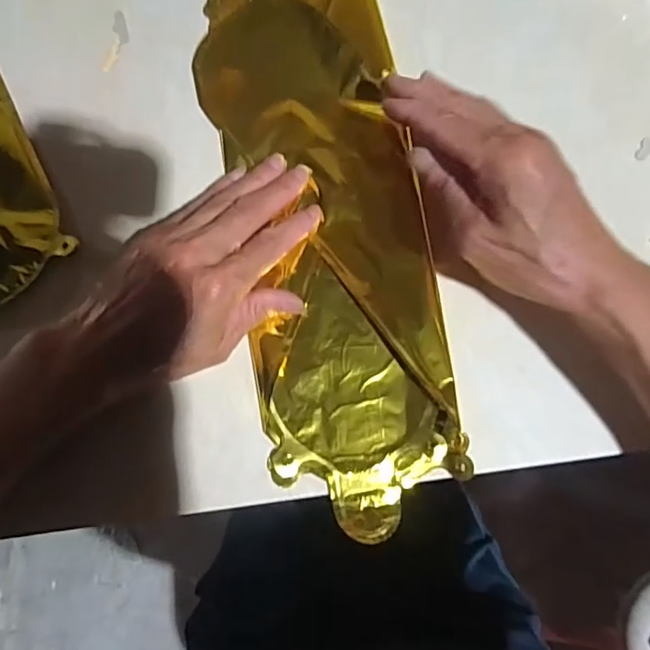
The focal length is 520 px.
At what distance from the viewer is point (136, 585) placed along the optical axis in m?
1.093

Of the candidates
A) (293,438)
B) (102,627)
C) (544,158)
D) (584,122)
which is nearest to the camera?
(544,158)

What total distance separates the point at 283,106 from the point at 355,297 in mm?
147

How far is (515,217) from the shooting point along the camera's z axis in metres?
0.264

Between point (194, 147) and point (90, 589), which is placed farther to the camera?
point (90, 589)

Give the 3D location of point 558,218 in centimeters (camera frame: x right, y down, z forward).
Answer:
(11.6, -5.5, 26.4)

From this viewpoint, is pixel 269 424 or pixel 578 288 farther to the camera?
pixel 269 424

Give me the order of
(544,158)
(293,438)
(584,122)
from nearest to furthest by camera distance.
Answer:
(544,158) < (293,438) < (584,122)

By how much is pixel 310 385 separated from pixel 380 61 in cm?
23.1

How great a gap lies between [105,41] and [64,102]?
0.183 ft

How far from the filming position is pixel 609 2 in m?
0.379

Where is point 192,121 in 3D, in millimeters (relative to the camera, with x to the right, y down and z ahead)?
(-95, -146, 354)

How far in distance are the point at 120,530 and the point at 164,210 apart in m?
0.939

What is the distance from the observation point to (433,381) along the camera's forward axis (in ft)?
1.072

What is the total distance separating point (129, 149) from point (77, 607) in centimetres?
106.6

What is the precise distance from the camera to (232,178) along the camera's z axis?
1.127ft

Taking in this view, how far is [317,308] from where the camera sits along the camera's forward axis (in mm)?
341

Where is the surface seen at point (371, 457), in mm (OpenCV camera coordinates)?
(27, 80, 331)

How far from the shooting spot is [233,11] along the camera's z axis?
0.348 m

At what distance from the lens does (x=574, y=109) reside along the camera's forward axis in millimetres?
372

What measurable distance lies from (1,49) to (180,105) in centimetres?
13.9

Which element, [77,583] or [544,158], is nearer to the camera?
[544,158]

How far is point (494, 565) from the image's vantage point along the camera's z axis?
1.714ft
